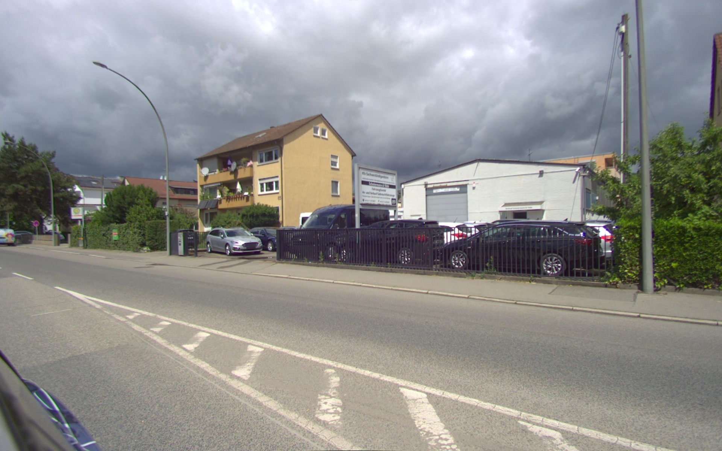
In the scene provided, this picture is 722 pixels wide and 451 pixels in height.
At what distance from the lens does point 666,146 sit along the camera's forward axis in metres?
7.99

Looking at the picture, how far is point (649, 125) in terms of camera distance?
309 inches

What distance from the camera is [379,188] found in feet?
48.4

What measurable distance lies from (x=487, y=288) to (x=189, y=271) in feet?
37.0

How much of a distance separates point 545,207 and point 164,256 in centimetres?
2620

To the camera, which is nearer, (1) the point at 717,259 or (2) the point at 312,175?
(1) the point at 717,259

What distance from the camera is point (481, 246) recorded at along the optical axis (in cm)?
1110

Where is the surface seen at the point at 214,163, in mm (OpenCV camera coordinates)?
(-15391, -6469, 40862)

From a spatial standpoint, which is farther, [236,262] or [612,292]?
[236,262]

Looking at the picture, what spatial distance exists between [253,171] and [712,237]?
111 feet

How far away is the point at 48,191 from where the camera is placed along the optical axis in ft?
146

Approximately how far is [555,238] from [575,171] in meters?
21.1

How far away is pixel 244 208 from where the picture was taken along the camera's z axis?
1493 inches

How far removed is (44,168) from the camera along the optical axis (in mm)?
45705

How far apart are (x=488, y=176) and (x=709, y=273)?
24206mm

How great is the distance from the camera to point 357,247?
13592 millimetres

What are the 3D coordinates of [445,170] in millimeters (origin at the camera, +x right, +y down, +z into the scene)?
(7995, -4582, 33134)

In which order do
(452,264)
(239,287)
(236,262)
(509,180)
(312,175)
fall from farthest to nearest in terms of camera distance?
(312,175)
(509,180)
(236,262)
(452,264)
(239,287)

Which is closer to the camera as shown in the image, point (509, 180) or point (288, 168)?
point (509, 180)

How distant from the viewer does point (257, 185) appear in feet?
118

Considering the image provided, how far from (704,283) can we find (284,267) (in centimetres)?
1189

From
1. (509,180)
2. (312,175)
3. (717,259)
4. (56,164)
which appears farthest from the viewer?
(56,164)

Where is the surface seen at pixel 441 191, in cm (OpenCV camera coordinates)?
(768, -285, 3351)
